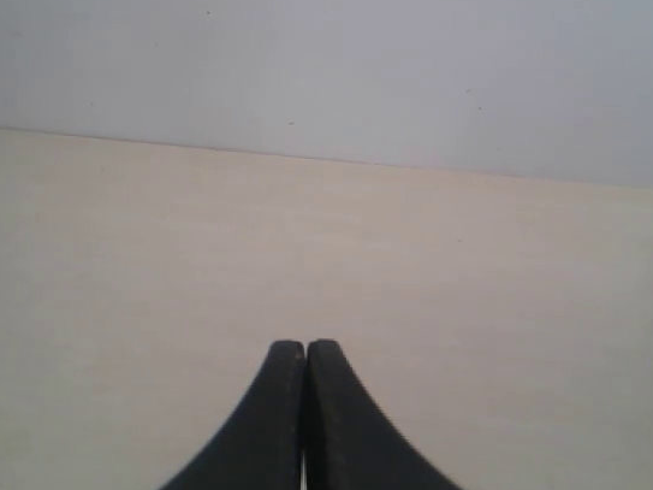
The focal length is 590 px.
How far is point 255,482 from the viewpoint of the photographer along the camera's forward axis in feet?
0.232

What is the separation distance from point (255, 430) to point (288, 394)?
0.45 inches

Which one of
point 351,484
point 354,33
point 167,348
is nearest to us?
point 351,484

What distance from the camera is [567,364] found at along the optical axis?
1.484ft

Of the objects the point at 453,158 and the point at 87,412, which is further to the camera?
the point at 453,158

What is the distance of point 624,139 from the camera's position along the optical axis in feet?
2.111

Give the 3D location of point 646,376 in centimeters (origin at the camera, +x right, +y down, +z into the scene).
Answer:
(23.1, 9.4, 44.7)

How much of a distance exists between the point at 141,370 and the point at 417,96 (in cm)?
39.7

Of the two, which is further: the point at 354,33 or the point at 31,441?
the point at 354,33

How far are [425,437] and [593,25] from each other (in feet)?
1.391

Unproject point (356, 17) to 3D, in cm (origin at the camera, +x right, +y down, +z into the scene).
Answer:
(3.0, -22.8, 58.8)

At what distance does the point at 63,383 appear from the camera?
0.414 meters

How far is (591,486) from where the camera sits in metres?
0.374

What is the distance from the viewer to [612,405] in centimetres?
42.4

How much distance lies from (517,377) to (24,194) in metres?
0.494

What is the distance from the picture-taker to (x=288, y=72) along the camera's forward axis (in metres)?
0.631

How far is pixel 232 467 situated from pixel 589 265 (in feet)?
1.764

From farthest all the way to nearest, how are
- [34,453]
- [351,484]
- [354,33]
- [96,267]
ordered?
[354,33], [96,267], [34,453], [351,484]

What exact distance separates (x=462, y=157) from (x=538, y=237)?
0.140 metres

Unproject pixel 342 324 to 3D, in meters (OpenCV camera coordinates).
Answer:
(0.012, 0.063, 0.473)

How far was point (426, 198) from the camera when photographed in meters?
0.631

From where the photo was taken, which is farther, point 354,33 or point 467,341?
point 354,33

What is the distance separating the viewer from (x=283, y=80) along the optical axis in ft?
2.088
